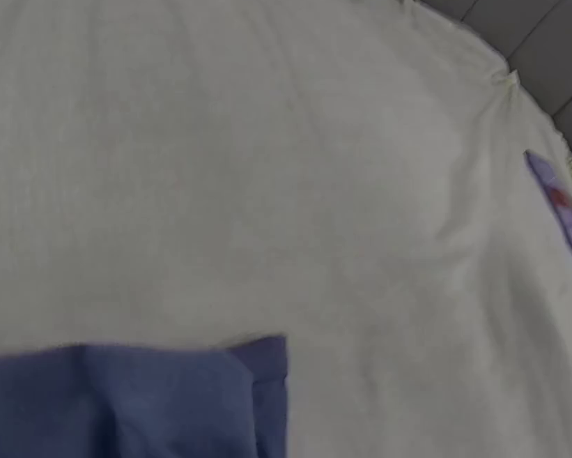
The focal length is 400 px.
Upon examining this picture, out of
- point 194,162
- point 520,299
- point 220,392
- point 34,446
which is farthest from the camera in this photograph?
point 520,299

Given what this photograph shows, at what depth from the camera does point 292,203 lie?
0.244 metres

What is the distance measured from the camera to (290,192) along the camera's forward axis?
25.0 centimetres

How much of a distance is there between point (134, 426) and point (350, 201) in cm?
19.7

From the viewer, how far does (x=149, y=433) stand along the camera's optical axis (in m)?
0.126

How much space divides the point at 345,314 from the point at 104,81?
0.732ft

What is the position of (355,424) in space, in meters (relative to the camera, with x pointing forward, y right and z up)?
(0.174, 0.036, -0.094)

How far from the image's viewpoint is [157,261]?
185mm

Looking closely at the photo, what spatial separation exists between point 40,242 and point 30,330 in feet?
0.148

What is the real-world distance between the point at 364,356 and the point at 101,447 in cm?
13.9

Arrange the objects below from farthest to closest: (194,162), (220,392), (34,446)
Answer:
1. (194,162)
2. (220,392)
3. (34,446)

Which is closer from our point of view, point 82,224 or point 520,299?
point 82,224

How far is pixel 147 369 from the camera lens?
0.144m

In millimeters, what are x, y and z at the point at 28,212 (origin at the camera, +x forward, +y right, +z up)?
(173, -126, 16)

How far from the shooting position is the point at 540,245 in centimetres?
37.1

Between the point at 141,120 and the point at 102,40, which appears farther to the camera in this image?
the point at 102,40

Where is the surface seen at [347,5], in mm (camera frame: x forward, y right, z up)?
(572, 98, 358)

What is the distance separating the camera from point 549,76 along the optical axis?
599 mm

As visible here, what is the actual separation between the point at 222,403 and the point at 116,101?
204mm

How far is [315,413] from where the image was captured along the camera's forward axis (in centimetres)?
17.0

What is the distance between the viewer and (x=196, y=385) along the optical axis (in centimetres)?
14.6

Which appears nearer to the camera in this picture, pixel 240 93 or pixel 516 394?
pixel 516 394

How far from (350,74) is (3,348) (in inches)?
14.92
